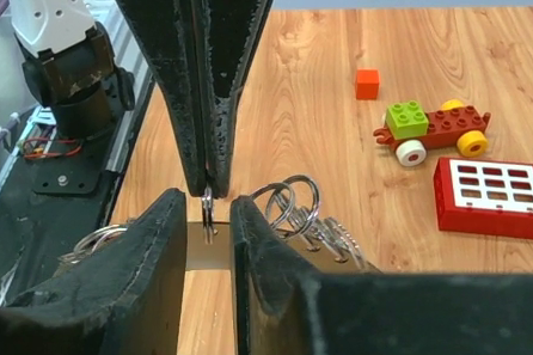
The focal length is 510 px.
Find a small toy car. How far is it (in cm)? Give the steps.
Position in the image: (417, 130)
Opposite edges: (375, 136), (484, 130)
Size in the image = √((484 − 375)² + (136 − 130)²) = 109 px
True size ≈ 10.8 cm
Distance from the camera = focal length × true size ÷ size in the image = 510 × 10.8 ÷ 109 = 50.5 cm
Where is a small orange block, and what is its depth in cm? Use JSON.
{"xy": [368, 78], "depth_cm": 59.3}
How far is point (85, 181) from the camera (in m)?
0.542
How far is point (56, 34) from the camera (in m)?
0.467
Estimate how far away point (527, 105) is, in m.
0.569
